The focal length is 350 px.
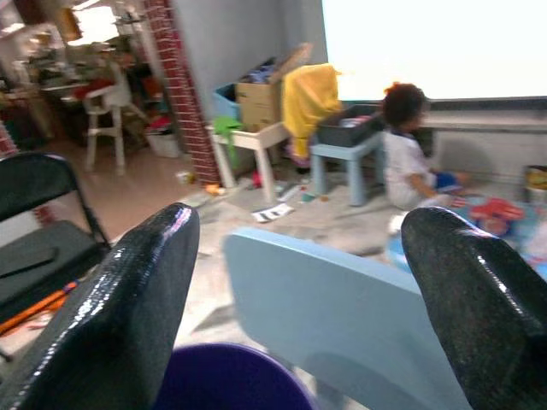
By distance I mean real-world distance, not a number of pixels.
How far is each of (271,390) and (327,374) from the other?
11.9 cm

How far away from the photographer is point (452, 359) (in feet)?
0.257

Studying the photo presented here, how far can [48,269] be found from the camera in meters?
0.971

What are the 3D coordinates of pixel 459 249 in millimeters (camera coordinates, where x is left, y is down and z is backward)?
(-40, 11, -74)

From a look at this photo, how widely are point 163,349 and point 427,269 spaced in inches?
2.57

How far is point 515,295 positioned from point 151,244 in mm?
68

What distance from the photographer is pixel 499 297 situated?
61mm

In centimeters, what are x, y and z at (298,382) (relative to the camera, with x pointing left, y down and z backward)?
(-2.2, 16.2, -30.8)

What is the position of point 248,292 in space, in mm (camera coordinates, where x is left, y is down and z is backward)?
(37, 134, -504)

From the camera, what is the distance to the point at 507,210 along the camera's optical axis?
1.049 m

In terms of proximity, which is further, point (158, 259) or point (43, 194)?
point (43, 194)

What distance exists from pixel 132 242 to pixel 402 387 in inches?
14.99

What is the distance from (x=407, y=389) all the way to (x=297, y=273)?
16.5 cm

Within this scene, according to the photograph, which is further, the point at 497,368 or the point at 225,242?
the point at 225,242

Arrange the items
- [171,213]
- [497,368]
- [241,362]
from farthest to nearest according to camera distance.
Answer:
[241,362]
[171,213]
[497,368]

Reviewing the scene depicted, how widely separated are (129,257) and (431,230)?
71 millimetres

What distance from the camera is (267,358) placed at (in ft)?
1.097

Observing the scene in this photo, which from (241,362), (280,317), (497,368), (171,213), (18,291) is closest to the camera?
(497,368)

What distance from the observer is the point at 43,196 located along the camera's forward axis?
93.9 centimetres

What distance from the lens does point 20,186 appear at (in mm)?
875

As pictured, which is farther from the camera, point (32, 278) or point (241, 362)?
point (32, 278)

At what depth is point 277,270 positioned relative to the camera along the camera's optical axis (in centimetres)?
44.3

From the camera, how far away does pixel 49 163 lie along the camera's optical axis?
2.943 feet
